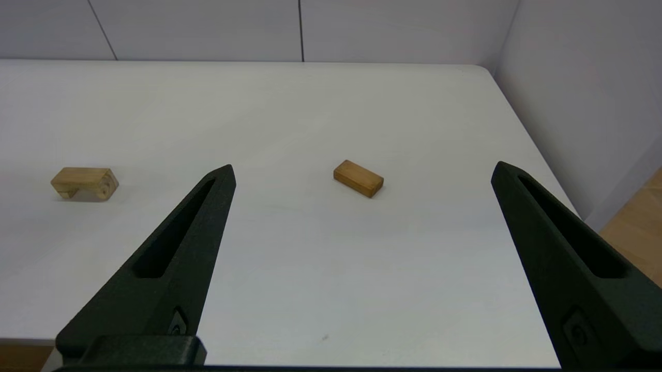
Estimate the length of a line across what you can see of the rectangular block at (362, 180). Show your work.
True size ≈ 6.3 cm
Endpoints: (337, 167), (379, 189)
Apparent size = √((379 − 337)² + (189 − 167)²) = 47 px
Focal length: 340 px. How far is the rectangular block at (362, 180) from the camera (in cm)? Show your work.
Depth = focal length × true size ÷ apparent size = 340 × 6.3 ÷ 47 = 45.6 cm
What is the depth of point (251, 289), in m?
0.333
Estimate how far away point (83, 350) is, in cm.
6.2
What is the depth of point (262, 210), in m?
0.411
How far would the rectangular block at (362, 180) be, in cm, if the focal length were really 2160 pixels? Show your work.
Depth = focal length × true size ÷ apparent size = 2160 × 6.3 ÷ 47 = 289.5 cm
